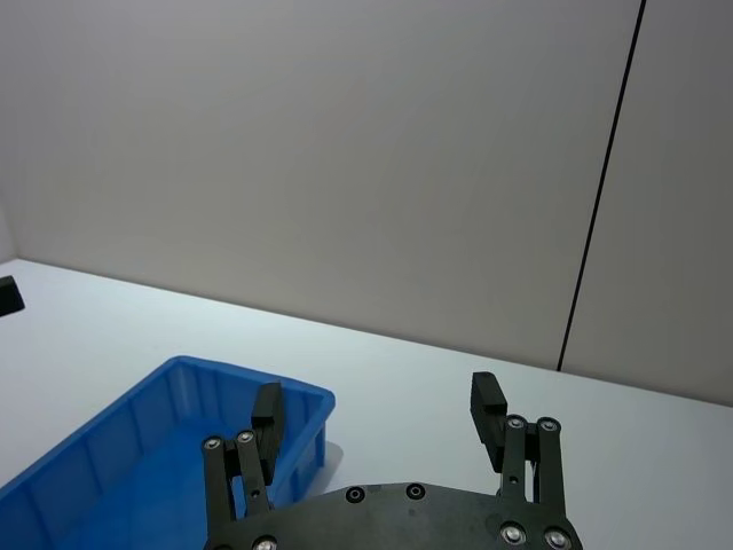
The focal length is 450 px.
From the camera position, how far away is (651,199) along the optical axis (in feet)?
1.526

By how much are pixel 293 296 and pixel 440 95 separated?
34.8cm

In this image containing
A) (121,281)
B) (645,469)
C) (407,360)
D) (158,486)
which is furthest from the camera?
(121,281)

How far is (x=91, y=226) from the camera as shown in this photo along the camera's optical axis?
77.2 cm

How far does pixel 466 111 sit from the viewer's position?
0.498 meters

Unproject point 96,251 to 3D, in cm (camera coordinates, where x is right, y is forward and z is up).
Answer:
(-47.1, 79.0, 4.3)

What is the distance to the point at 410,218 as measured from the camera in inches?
22.32

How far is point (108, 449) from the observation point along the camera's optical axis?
37.5 centimetres

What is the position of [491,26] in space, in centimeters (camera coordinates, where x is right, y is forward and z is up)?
(13.1, 45.9, 25.5)

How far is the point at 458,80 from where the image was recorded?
48.9 cm

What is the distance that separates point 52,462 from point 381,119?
45.7 centimetres

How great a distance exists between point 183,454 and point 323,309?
0.294 m

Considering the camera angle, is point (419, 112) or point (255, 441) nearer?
point (255, 441)

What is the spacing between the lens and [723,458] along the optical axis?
1.436 ft

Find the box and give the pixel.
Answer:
[149, 423]

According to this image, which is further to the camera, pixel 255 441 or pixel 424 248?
pixel 424 248

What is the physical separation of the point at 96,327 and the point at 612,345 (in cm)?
68.6

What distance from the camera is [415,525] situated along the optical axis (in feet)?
0.328
